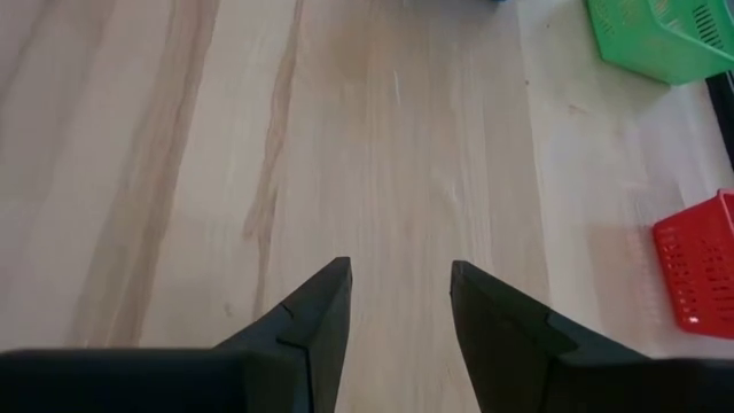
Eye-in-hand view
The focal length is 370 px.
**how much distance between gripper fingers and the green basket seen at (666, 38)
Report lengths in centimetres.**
37.2 cm away.

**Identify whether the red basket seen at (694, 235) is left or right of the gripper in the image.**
I'm going with right.

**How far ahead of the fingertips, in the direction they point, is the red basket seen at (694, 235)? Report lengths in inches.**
About 6.3 in, forward only.

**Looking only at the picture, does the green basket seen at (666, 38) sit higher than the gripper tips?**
Yes.

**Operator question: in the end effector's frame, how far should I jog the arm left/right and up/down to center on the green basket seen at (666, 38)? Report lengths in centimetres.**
It's 25.1 cm right and 8.1 cm up in the gripper's frame.

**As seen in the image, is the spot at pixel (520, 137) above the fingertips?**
Yes.

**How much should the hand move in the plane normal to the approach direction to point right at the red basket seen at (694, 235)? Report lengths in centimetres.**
Aligning the claw with the red basket seen at (694, 235) in the gripper frame takes 23.7 cm right and 6.3 cm down.

